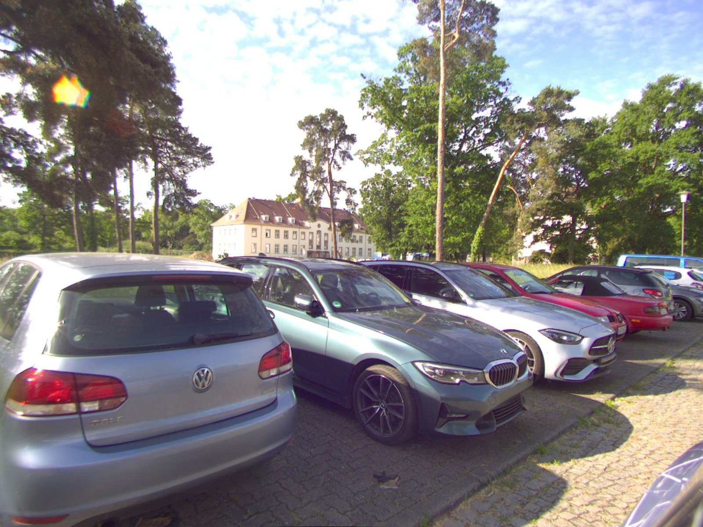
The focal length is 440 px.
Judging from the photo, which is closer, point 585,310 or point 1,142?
point 585,310

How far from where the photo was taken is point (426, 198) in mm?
51868

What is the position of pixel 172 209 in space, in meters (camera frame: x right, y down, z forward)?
(-19.99, -5.77, 47.44)

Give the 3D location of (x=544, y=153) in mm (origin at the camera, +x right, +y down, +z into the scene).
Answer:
(19826, -10876, 46140)

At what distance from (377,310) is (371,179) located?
7679 centimetres

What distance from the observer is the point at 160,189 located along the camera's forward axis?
153 feet

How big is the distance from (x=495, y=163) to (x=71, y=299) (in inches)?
2305

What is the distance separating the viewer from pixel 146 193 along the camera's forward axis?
41.5 m

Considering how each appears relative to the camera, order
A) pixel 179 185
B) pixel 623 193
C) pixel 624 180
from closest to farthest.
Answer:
pixel 179 185, pixel 624 180, pixel 623 193

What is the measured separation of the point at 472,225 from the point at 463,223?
217cm

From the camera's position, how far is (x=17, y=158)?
28.7 feet

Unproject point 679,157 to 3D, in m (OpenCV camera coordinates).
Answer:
(43.97, -13.75, 61.25)

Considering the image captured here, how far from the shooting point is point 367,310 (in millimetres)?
4537

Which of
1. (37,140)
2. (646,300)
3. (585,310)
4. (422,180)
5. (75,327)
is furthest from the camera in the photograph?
(422,180)

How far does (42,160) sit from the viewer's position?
9645 mm

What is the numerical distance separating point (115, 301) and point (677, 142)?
72617 millimetres

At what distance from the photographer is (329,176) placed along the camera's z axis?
6011cm

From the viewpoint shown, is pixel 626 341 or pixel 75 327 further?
pixel 626 341

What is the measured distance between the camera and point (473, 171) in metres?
50.9

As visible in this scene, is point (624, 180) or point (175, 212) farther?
point (624, 180)

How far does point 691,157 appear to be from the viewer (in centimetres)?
5710

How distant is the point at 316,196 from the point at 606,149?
36.1m

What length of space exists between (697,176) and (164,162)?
66.9 meters
